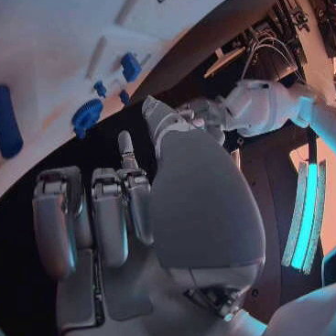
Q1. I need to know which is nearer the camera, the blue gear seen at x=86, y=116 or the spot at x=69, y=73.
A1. spot at x=69, y=73

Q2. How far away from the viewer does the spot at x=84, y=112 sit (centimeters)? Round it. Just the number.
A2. 16

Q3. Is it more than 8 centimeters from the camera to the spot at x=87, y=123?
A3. yes

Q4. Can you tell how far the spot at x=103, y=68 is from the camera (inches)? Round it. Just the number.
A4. 5

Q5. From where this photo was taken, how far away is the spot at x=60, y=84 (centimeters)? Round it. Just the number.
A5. 8

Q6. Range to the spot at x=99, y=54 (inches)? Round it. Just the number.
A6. 4

